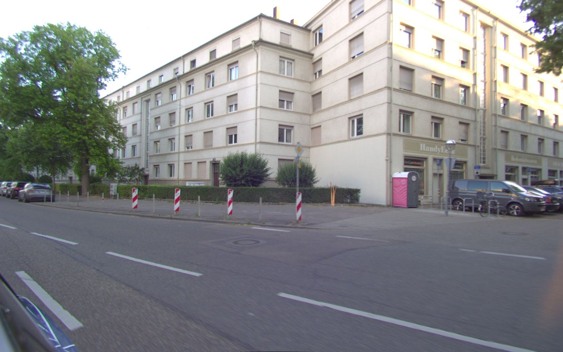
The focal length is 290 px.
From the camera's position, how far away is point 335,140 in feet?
79.4

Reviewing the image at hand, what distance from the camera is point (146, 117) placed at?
133 ft

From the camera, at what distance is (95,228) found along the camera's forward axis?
9.65 metres

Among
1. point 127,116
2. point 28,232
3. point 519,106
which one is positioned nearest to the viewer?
point 28,232

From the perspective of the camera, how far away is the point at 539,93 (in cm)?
3111

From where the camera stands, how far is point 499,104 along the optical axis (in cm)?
2672

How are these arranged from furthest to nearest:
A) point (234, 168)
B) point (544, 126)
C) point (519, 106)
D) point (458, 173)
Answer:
point (544, 126) > point (519, 106) > point (458, 173) > point (234, 168)

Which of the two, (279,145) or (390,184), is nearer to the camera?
(390,184)

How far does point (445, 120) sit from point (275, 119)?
13.6 m

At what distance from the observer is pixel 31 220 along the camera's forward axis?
12.0 m

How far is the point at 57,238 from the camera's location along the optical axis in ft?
25.6

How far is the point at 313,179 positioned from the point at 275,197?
3.29 meters

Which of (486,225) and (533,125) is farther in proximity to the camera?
(533,125)

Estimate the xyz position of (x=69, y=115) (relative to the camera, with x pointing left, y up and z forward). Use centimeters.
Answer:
(1925, 533, 2705)

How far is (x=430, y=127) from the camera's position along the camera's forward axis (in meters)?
21.8

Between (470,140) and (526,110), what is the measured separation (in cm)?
1093

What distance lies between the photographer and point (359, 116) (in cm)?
2204

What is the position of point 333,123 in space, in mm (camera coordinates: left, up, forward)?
(-4712, 4178, 24473)

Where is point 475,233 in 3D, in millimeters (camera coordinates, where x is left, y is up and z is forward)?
(-5788, -1647, 8541)

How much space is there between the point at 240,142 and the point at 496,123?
2308 cm

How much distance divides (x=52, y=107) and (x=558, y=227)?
36.3 meters

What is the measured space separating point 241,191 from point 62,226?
33.3 ft
